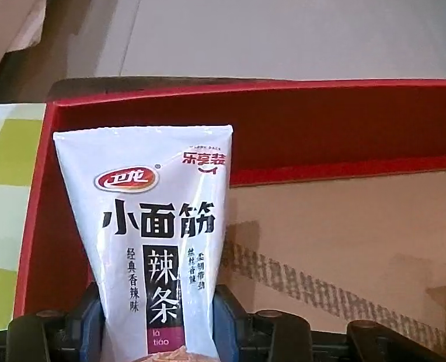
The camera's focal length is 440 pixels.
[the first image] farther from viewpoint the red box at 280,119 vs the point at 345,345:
the red box at 280,119
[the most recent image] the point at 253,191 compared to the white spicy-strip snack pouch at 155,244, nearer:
the white spicy-strip snack pouch at 155,244
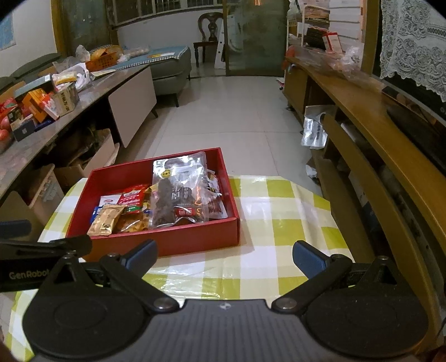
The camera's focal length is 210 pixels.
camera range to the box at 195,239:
11.7 inches
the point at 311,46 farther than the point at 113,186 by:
22.9 inches
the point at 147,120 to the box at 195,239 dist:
50.4 inches
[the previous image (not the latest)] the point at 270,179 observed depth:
10.1 inches
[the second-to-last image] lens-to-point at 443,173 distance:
10.3 inches
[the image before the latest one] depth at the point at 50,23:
30.6 inches
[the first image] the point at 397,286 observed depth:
8.6 inches
